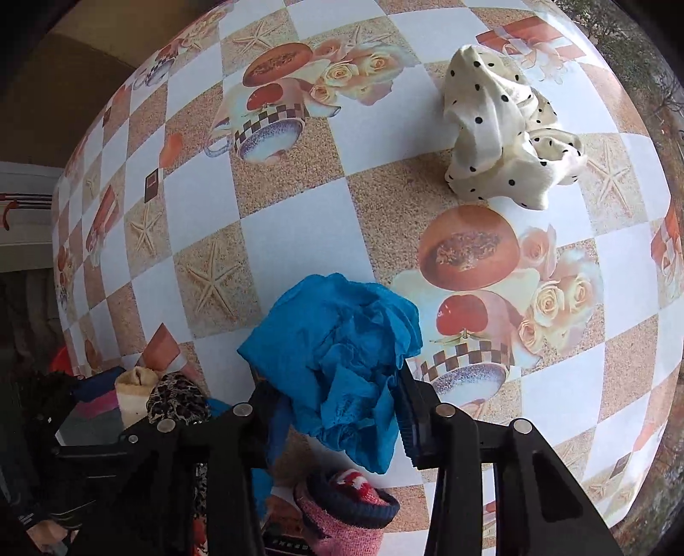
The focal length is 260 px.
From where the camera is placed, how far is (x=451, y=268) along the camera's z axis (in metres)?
0.12

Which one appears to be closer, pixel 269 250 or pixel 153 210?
pixel 269 250

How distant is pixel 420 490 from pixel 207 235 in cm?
21.8

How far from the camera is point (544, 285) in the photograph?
0.353 feet

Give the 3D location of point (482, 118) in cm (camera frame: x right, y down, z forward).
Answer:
(4.3, -5.4, 6.0)

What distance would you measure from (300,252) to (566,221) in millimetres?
147

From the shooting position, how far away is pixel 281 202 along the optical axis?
0.14 m

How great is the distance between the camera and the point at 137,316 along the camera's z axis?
177 millimetres

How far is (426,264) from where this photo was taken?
0.12 m

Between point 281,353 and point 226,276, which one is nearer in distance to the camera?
point 281,353

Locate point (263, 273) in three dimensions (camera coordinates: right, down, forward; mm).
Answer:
(-45, -11, 142)

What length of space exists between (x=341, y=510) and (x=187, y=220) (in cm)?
20.1

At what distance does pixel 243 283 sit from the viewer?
146 mm

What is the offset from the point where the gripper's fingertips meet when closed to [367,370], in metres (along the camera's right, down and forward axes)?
(0.008, -0.006, -0.028)

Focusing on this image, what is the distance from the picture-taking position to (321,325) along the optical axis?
3.97 inches

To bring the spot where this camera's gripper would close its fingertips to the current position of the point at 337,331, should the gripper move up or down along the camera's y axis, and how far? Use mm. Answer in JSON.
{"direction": "up", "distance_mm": 21}

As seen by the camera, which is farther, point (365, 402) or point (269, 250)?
point (269, 250)

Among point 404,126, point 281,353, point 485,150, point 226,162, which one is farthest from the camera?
point 226,162

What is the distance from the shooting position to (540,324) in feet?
0.36

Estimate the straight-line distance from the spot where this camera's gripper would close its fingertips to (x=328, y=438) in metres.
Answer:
0.04

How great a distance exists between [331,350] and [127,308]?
0.689ft

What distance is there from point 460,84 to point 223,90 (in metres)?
0.17

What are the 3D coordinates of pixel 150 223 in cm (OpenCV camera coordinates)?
(-15.4, -5.4, 16.2)

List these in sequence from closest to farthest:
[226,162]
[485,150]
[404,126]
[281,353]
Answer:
[485,150] < [281,353] < [404,126] < [226,162]

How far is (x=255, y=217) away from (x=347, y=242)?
0.06 m

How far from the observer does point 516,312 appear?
4.44 inches

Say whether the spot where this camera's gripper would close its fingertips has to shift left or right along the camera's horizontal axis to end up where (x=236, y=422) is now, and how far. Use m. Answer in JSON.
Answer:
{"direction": "left", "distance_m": 0.035}
